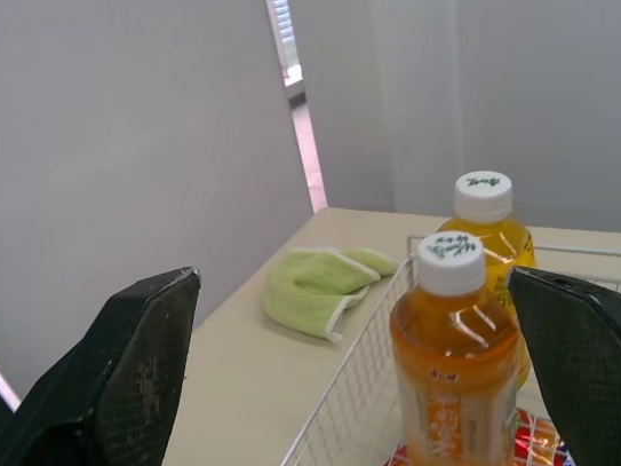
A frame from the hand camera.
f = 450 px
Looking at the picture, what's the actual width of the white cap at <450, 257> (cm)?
3 cm

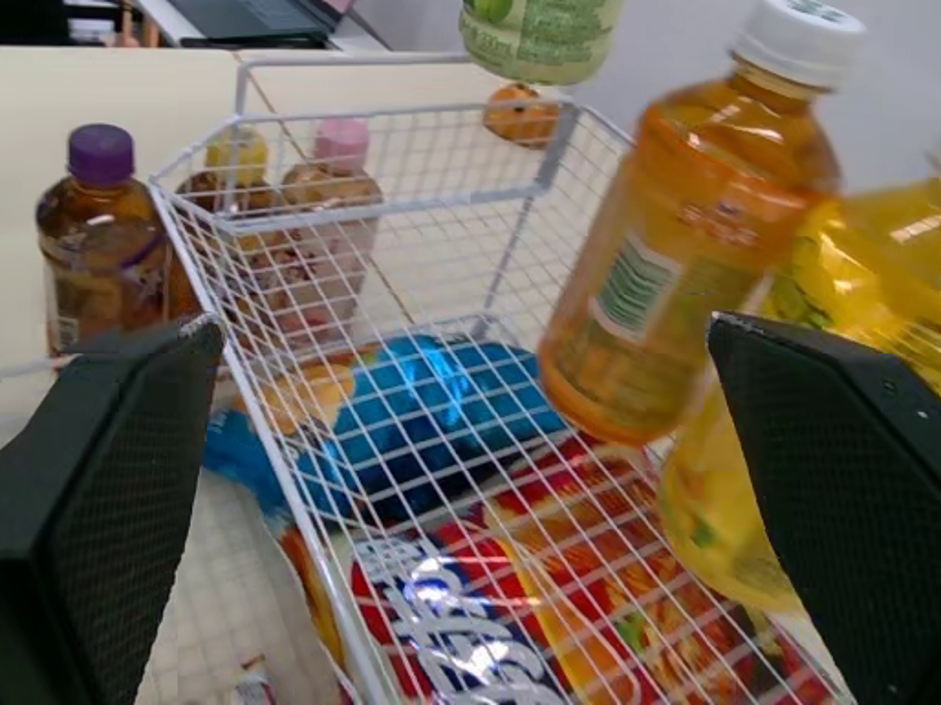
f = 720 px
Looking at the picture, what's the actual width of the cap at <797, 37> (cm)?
3 cm

